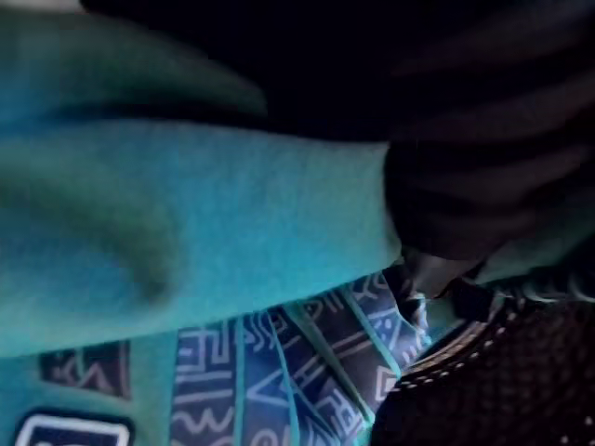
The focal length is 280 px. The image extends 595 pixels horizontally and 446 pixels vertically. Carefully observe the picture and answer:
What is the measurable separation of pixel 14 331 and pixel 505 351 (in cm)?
15.6

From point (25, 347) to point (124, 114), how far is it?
64mm

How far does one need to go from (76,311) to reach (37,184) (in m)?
0.033

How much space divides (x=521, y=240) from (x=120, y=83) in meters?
0.132

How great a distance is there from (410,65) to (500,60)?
1.8 cm

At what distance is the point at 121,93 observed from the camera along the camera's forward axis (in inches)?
3.04

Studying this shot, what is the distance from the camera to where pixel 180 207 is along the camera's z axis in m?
0.079

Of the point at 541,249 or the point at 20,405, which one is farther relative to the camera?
the point at 541,249

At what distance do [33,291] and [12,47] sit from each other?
57 millimetres

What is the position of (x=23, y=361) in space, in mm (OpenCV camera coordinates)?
(-72, 33, 71)

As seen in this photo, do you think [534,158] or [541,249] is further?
[541,249]

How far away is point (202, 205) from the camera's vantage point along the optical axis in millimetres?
81

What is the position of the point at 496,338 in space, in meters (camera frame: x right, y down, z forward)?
(0.078, 0.043, 0.114)

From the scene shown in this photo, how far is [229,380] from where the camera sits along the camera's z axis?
84mm

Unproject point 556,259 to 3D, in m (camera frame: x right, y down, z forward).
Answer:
(0.083, 0.009, 0.092)

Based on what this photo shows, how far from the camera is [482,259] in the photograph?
0.101 meters

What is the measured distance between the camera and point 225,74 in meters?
0.084

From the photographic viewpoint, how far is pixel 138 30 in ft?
0.242

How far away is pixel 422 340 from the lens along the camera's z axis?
11.2cm

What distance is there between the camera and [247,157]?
84 mm

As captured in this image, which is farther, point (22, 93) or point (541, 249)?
point (541, 249)
